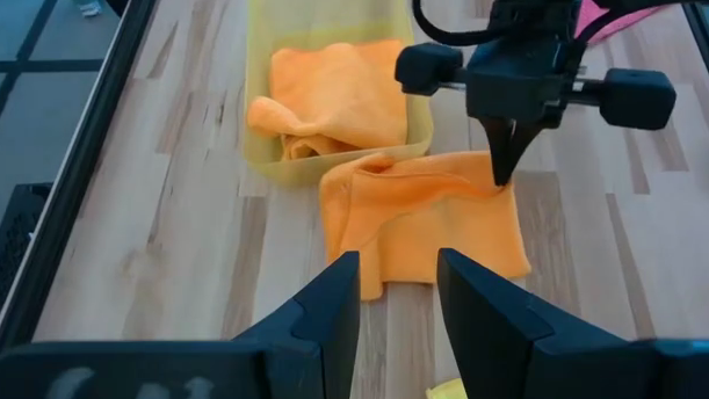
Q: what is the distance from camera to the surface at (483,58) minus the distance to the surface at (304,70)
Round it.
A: -0.23 meters.
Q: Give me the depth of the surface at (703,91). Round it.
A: 0.41 meters.
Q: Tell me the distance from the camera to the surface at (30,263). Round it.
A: 0.40 meters.
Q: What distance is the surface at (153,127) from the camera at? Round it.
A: 0.47 meters.
